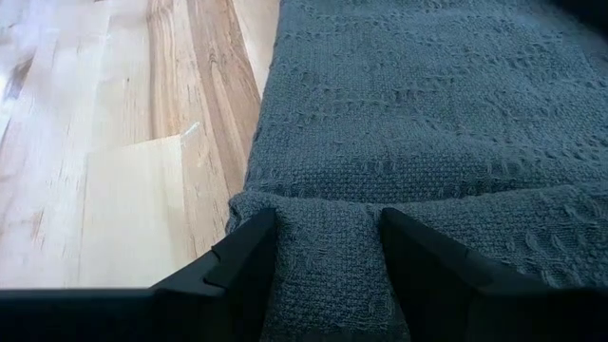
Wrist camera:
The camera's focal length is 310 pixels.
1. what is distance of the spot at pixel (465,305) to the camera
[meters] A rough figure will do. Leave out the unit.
0.06
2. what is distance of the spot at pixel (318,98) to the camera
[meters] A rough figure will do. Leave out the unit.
0.14
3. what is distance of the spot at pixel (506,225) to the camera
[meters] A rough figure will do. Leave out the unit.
0.10
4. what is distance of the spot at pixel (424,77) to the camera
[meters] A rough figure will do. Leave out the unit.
0.15
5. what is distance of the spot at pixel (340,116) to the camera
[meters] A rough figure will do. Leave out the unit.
0.13
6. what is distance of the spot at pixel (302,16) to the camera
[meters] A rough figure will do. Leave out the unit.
0.17
